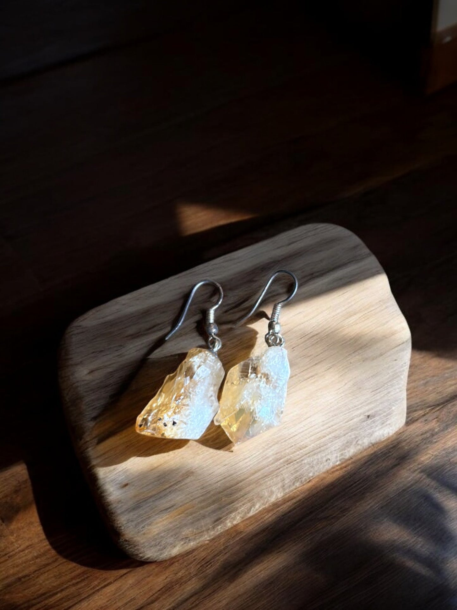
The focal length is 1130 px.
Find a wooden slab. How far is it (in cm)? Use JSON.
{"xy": [274, 461], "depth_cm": 26.5}
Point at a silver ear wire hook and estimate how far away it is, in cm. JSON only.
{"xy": [276, 310], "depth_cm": 27.9}
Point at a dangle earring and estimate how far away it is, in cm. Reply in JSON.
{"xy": [257, 380], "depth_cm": 26.5}
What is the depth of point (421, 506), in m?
0.270
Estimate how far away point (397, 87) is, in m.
0.362
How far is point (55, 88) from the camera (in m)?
0.367
